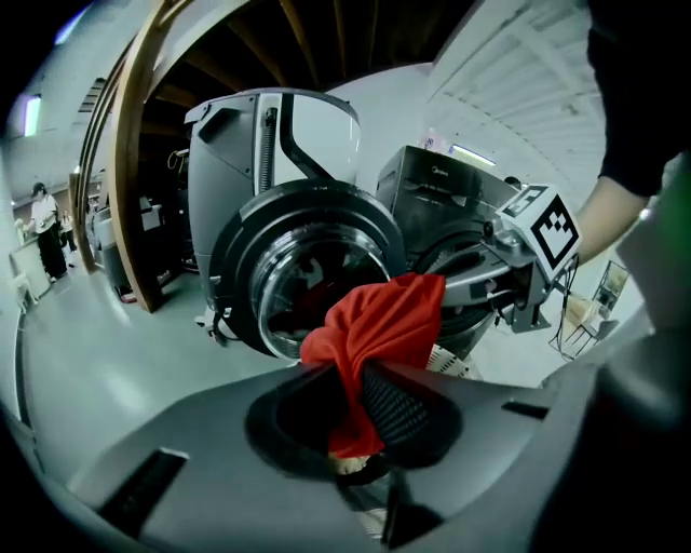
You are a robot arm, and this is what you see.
How far back from the point at (242, 208) is the point at (253, 317) along the optical axis in cm? Digits only.
7.0

Guess how far the point at (324, 136) is from the lens. Answer in cm. Digits only.
42.5

Tell me which of the point at (342, 232) and the point at (432, 194) is more distant from the lens.
point at (432, 194)

dist the point at (432, 194) to the point at (342, 232) in cm? Digits only.
29.5

Distance of the point at (268, 203) from the lens in cm? Digits only.
24.3

From where this photo was taken, how far away is the point at (233, 281) in cm? Digits only.
27.7

How far would I have to move to get from the point at (324, 136) to the point at (233, 281) in a straight line in cm? Digits only.
50.9

Measure the straight-line distance from the point at (242, 208) to the point at (268, 203). Answer in cm. Digits only.
5.3

